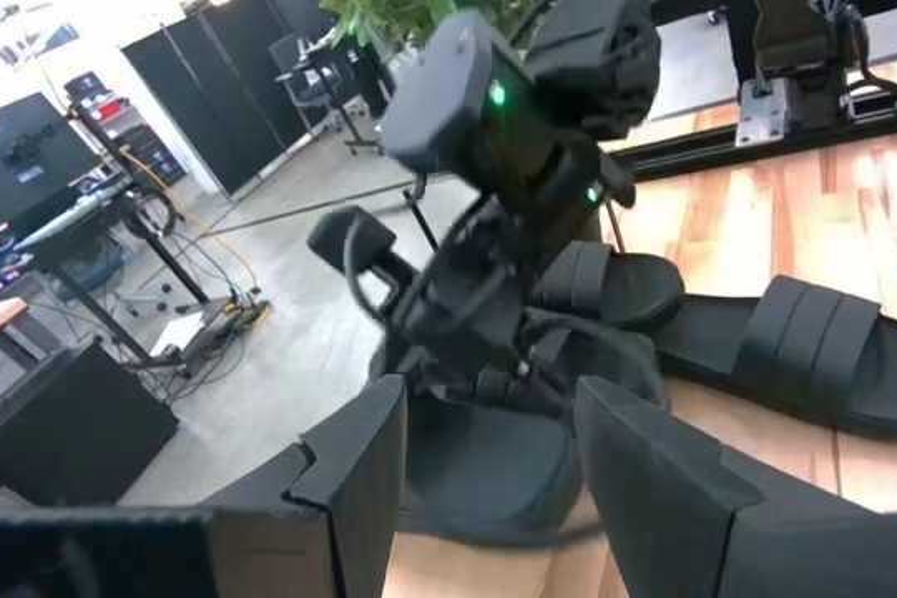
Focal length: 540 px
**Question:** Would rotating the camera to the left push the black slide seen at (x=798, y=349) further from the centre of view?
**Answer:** Yes

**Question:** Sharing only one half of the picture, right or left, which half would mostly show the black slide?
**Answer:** Right

